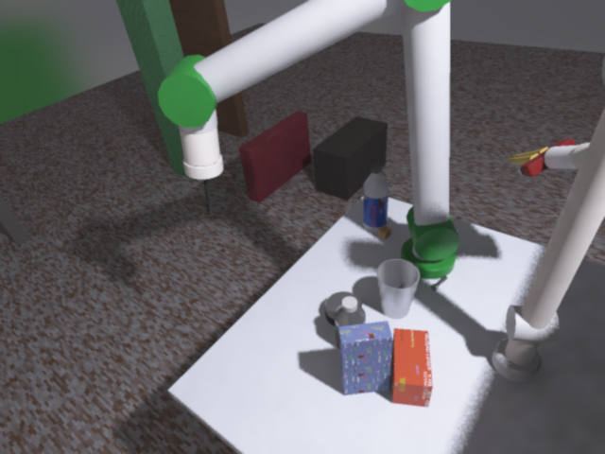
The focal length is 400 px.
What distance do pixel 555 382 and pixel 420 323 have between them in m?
0.265

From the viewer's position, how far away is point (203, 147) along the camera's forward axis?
0.809m

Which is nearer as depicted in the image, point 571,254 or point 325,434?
point 571,254

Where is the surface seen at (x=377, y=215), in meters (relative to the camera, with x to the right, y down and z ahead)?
(0.206, -0.032, 1.105)

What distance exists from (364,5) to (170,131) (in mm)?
2279

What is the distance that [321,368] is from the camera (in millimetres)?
828

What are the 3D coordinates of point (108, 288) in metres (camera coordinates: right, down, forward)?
(-1.011, 0.317, 2.096)

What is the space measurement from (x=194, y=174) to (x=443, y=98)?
0.510m

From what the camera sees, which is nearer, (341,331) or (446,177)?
(341,331)

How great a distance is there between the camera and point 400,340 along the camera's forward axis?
775 mm

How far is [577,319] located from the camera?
86.2 cm

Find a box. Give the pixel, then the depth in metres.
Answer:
[365, 357], 0.701 metres

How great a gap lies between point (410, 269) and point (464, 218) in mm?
1538

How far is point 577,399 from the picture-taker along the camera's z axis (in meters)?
0.733

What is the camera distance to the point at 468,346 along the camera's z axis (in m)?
0.836

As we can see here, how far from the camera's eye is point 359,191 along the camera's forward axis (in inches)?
100.67

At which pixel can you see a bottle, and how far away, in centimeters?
(375,200), 107.3 centimeters

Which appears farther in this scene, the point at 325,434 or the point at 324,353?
the point at 324,353

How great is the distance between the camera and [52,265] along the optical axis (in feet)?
7.475

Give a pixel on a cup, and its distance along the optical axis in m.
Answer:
(397,278), 0.916 m
